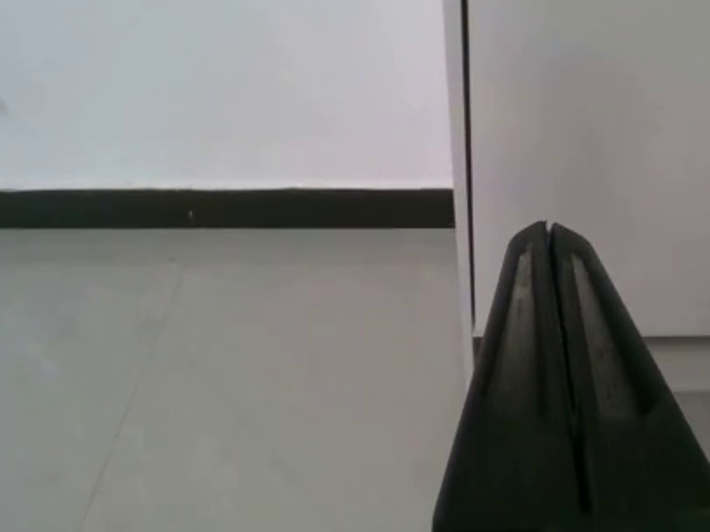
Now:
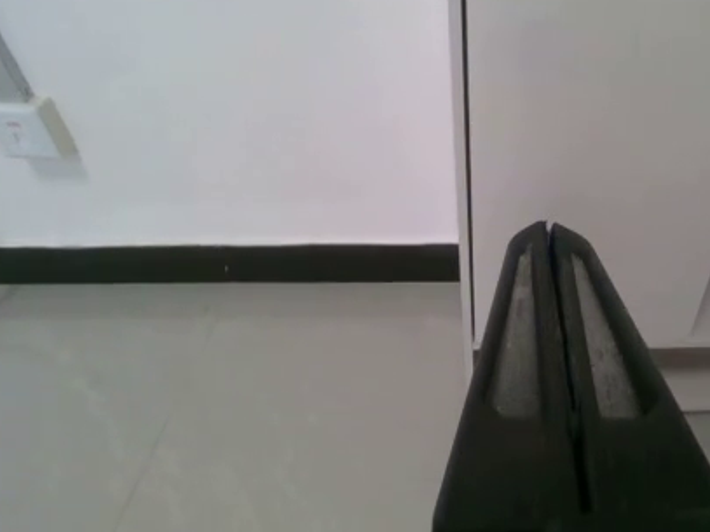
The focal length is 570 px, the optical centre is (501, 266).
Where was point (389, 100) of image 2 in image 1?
[370, 18]
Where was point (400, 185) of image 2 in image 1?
[386, 122]
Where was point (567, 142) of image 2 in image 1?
[602, 109]
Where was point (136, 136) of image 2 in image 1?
[59, 60]
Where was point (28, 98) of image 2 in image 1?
out of view
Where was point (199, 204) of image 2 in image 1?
[150, 142]
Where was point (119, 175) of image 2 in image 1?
[47, 106]
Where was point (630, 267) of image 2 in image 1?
[666, 254]
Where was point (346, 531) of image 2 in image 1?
[333, 526]
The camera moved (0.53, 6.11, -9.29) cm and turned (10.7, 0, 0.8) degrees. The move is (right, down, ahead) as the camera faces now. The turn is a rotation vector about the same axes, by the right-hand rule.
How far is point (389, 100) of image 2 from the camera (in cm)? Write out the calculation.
Match in image 1: (370, 18)
Lens distortion: small
With the camera's turn undone = (370, 18) rotated by (-10.7, 0, -0.8) degrees = (375, 138)
Shift in y = 138 - 100 = 38 px
Pixels from centre = 138 - 266 = -128 px
Depth = (focal length * move down - pixels from centre * move ahead) / shift = (570 * 6.11 - (-128) * (-9.29)) / 38 = (3482.7 - 1189.12) / 38 = 2293.58 / 38 = 60.4 cm
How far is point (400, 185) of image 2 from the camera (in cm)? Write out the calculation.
Match in image 1: (386, 122)
Lens distortion: small
With the camera's turn undone = (386, 122) rotated by (-10.7, 0, -0.8) degrees = (388, 233)
Shift in y = 233 - 185 = 48 px
Pixels from centre = 233 - 266 = -33 px
Depth = (focal length * move down - pixels from centre * move ahead) / shift = (570 * 6.11 - (-33) * (-9.29)) / 48 = (3482.7 - 306.57) / 48 = 3176.13 / 48 = 66.2 cm
